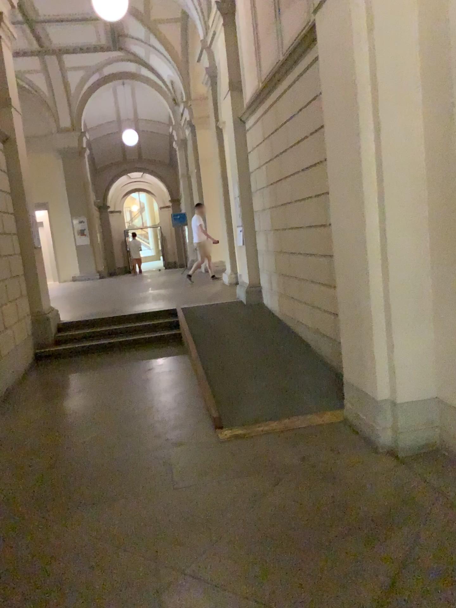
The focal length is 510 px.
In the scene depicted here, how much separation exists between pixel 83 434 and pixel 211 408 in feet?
3.42

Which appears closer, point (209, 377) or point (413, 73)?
point (413, 73)

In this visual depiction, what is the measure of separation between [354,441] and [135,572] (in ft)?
5.60

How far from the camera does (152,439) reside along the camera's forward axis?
3797 millimetres

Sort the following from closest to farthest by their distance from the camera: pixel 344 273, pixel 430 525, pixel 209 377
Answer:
pixel 430 525, pixel 344 273, pixel 209 377

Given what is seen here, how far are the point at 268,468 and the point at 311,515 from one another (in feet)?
1.97

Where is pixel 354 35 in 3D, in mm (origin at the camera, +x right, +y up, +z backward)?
(725, 1547, -2932)

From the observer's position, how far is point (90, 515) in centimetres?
281

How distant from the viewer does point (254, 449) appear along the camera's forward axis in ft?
11.3

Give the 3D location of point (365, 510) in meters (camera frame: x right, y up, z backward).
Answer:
(0.70, -1.07, -2.58)

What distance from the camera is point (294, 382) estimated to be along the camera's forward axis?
4559mm

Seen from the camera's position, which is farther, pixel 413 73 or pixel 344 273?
pixel 344 273

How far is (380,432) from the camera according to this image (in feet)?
10.6

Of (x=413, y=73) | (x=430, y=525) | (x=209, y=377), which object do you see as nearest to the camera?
(x=430, y=525)

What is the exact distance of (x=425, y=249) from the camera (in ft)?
9.90

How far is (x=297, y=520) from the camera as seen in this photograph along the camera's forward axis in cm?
256

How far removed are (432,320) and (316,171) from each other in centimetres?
218

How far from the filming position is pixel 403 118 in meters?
2.90

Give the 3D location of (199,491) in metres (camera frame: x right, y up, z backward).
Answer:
(-0.17, -1.11, -2.95)

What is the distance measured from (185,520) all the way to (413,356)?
1660mm

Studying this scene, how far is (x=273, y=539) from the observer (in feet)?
7.97

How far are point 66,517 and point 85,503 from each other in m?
0.15
